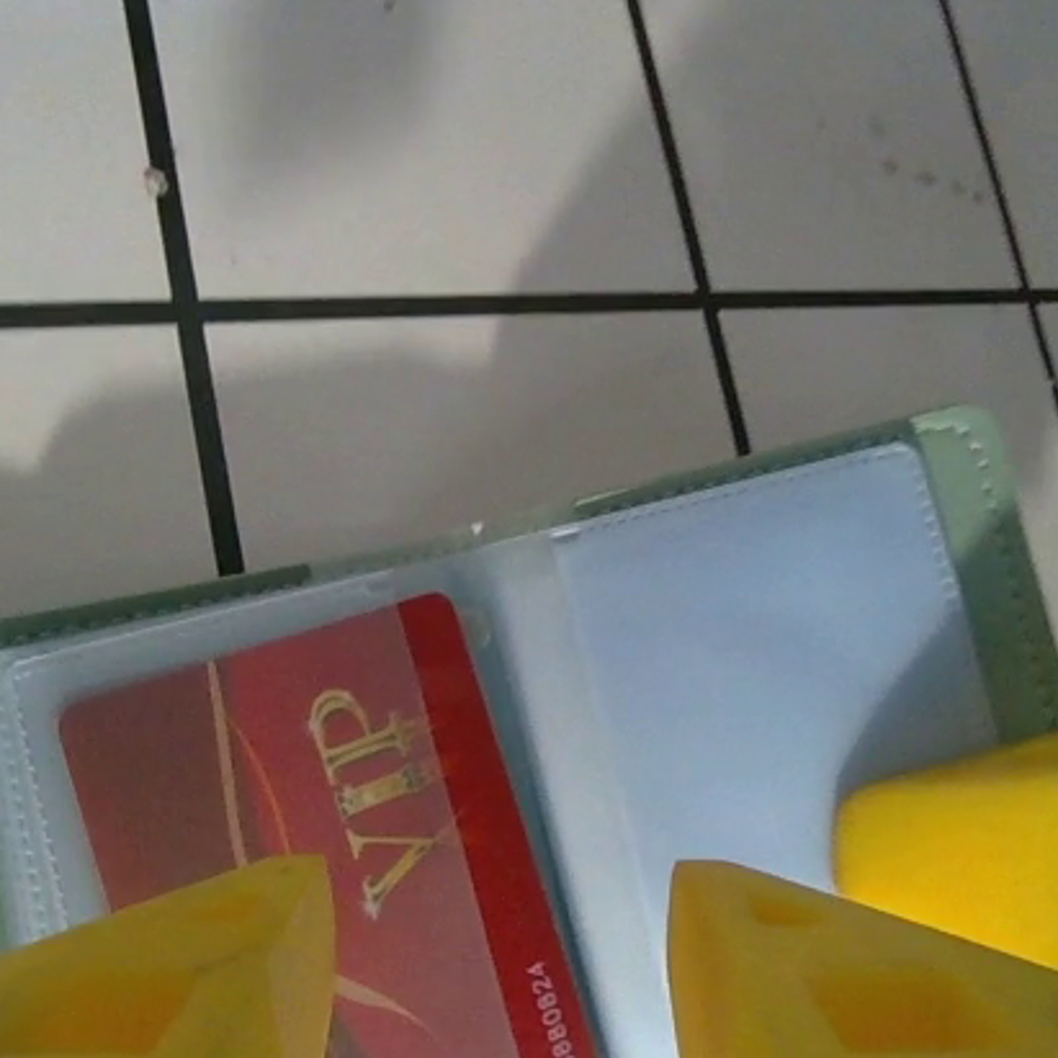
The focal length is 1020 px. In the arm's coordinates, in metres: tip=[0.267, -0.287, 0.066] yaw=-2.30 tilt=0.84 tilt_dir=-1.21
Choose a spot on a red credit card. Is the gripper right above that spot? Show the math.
Red credit card: at (341, 740)
Going straight down, the gripper lands at: (344, 881)
Offset right in the picture ≈ -0.001 m
Offset up in the picture ≈ 0.018 m
Picture right, in the arm's axes = (cos(yaw), sin(yaw)) = (cos(-2.30), sin(-2.30)) = (-0.666, -0.746)
Picture up, in the arm's axes = (-sin(yaw), cos(yaw)) = (0.746, -0.666)
Move = offset right · picture right + offset up · picture up = -0.001 · (-0.666, -0.746) + 0.018 · (0.746, -0.666) = (0.014, -0.011) m
Goal = tip + move = (0.267, -0.287) + (0.014, -0.011) = (0.281, -0.298) m
Length of the move = √(0.014² + (-0.011)²) = 0.018 m
Lined up (within 0.02 m)? 0.018 < 0.02, so yes
